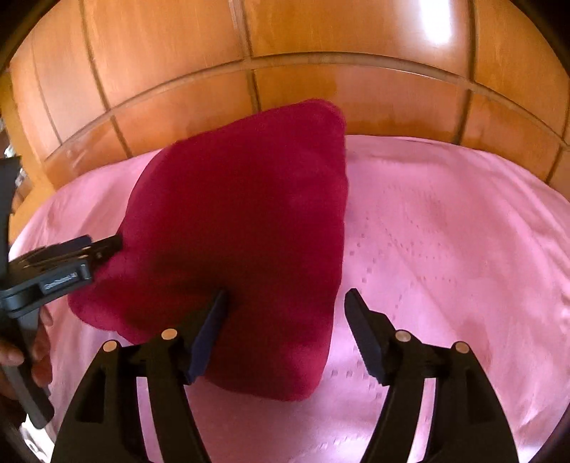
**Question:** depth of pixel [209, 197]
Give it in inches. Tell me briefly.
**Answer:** Somewhere near 5.4 inches.

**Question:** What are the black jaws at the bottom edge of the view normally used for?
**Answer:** Gripping and holding things

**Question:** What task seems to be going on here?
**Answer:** A robot seems to be handling a piece of cloth, perhaps to fold or move it.

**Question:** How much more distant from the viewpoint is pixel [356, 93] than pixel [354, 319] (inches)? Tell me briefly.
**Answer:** 7.9 inches behind.

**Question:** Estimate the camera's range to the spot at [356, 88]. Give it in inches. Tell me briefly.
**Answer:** That's 11.4 inches.

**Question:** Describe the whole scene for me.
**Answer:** A crumpled dark red cloth item lies on a pink surface, with glossy brown wooden panels behind it. Black gripper parts reach in from the bottom, and another black mechanical part shows at the left edge.

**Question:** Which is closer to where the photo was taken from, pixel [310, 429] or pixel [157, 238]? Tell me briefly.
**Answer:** Pixel [310, 429] sits closer.

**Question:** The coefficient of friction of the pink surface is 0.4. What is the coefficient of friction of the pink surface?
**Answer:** The pink surface has a coefficient of friction of 0.4.

